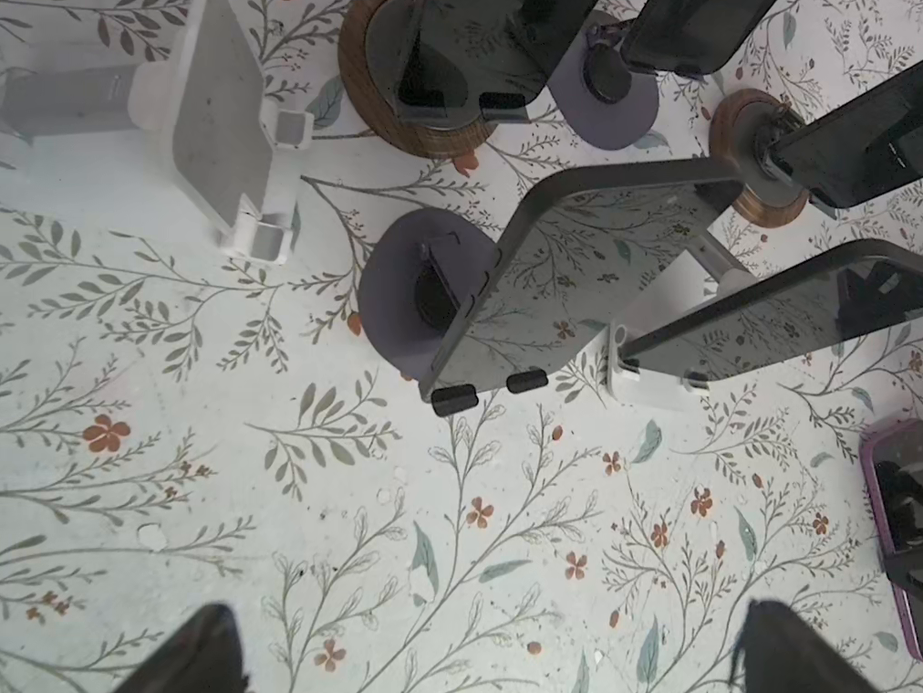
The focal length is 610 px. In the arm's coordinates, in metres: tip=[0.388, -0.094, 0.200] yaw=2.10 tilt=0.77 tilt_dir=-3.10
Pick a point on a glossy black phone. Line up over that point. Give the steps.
Glossy black phone: at (865, 287)
Going straight down, the gripper lands at: (308, 496)
Offset right in the picture: about 0.188 m
Offset up in the picture: about 0.078 m
Picture right, in the arm's axes = (cos(yaw), sin(yaw)) = (cos(2.10), sin(2.10)) = (-0.505, 0.863)
Picture up, in the arm's axes = (-sin(yaw), cos(yaw)) = (-0.863, -0.505)
Move = offset right * picture right + offset up * picture up = 0.188 * (-0.505, 0.863) + 0.078 * (-0.863, -0.505) = (-0.162, 0.123) m
Goal = tip + move = (0.388, -0.094) + (-0.162, 0.123) = (0.226, 0.029) m
Distance to move = sqrt((-0.162)^2 + 0.123^2) = 0.203 m
Lined up before the move (within 0.02 m)? 0.203 >= 0.02, so no
